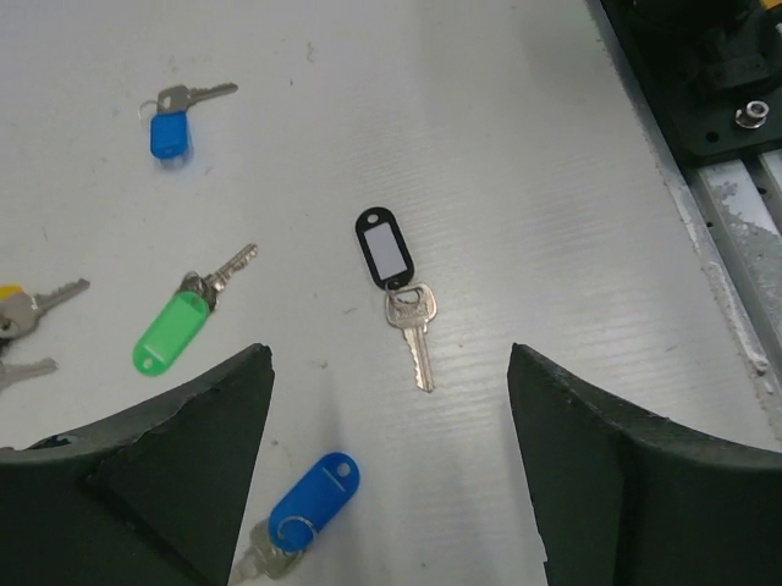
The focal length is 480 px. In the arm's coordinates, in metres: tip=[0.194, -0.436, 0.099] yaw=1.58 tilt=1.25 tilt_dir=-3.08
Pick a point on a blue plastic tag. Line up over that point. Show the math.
Blue plastic tag: at (326, 487)
Spot straight below the gripper: (423, 397)
Gap right in the image: about -0.043 m
Gap up in the image: about -0.040 m
Image right, in the arm's axes = (cos(yaw), sin(yaw)) = (cos(1.58), sin(1.58)) = (-0.009, 1.000)
Image up, in the arm's axes = (-sin(yaw), cos(yaw)) = (-1.000, -0.009)
Move = gap right * image right + gap up * image up = -0.043 * (-0.009, 1.000) + (-0.040) * (-1.000, -0.009) = (0.040, -0.043) m
New position = tip + move = (0.194, -0.436) + (0.040, -0.043) = (0.234, -0.479) m
Length of the move = sqrt(0.040^2 + (-0.043)^2) = 0.059 m
Lined up to begin with (within 0.02 m)? 0.059 >= 0.02, so no
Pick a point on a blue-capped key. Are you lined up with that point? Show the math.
Blue-capped key: at (169, 133)
Spot straight below the gripper: (423, 397)
Gap right in the image: about -0.149 m
Gap up in the image: about 0.157 m
Image right, in the arm's axes = (cos(yaw), sin(yaw)) = (cos(1.58), sin(1.58)) = (-0.009, 1.000)
Image up, in the arm's axes = (-sin(yaw), cos(yaw)) = (-1.000, -0.009)
Move = gap right * image right + gap up * image up = -0.149 * (-0.009, 1.000) + 0.157 * (-1.000, -0.009) = (-0.156, -0.150) m
New position = tip + move = (0.194, -0.436) + (-0.156, -0.150) = (0.038, -0.586) m
Length of the move = sqrt((-0.156)^2 + (-0.150)^2) = 0.216 m
Lined up (within 0.02 m)? 0.216 >= 0.02, so no
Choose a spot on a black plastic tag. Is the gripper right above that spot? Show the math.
Black plastic tag: at (379, 232)
Spot straight below the gripper: (423, 397)
Gap right in the image: about -0.021 m
Gap up in the image: about 0.085 m
Image right, in the arm's axes = (cos(yaw), sin(yaw)) = (cos(1.58), sin(1.58)) = (-0.009, 1.000)
Image up, in the arm's axes = (-sin(yaw), cos(yaw)) = (-1.000, -0.009)
Move = gap right * image right + gap up * image up = -0.021 * (-0.009, 1.000) + 0.085 * (-1.000, -0.009) = (-0.085, -0.022) m
New position = tip + move = (0.194, -0.436) + (-0.085, -0.022) = (0.109, -0.458) m
Length of the move = sqrt((-0.085)^2 + (-0.022)^2) = 0.088 m
Lined up (within 0.02 m)? 0.088 >= 0.02, so no
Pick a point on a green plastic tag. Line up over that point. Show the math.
Green plastic tag: at (183, 316)
Spot straight below the gripper: (423, 397)
Gap right in the image: about -0.124 m
Gap up in the image: about 0.042 m
Image right, in the arm's axes = (cos(yaw), sin(yaw)) = (cos(1.58), sin(1.58)) = (-0.009, 1.000)
Image up, in the arm's axes = (-sin(yaw), cos(yaw)) = (-1.000, -0.009)
Move = gap right * image right + gap up * image up = -0.124 * (-0.009, 1.000) + 0.042 * (-1.000, -0.009) = (-0.041, -0.124) m
New position = tip + move = (0.194, -0.436) + (-0.041, -0.124) = (0.153, -0.560) m
Length of the move = sqrt((-0.041)^2 + (-0.124)^2) = 0.131 m
Lined up to begin with (within 0.02 m)? 0.131 >= 0.02, so no
